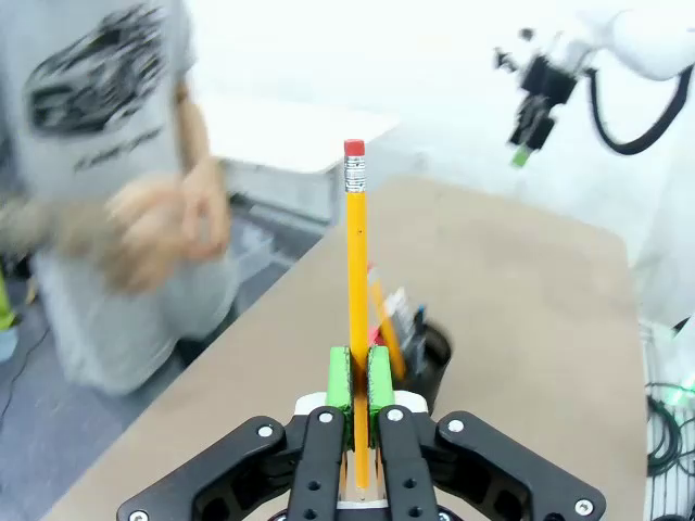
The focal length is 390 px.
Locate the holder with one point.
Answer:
(427, 365)

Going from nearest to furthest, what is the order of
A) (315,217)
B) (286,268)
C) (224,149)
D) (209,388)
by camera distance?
(209,388) < (224,149) < (286,268) < (315,217)

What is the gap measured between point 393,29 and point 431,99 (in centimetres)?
36.7

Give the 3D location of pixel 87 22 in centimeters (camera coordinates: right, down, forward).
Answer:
(-28.3, -26.5, 30.0)

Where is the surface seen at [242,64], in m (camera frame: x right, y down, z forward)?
(-0.594, -1.144, 1.986)

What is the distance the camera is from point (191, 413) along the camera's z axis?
1.356ft

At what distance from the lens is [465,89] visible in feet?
5.088

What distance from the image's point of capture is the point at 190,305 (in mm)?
581

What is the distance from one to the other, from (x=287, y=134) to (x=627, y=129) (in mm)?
1377

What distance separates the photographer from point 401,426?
0.096m

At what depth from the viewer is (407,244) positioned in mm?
696

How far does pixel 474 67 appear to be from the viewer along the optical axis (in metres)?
1.479

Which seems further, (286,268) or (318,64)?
(286,268)

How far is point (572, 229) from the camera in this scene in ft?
2.501

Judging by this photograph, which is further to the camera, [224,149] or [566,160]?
[566,160]

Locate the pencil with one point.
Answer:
(356, 294)

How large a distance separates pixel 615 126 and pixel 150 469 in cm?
182.7

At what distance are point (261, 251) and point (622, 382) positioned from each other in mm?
1788

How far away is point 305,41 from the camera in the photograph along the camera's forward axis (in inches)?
69.08
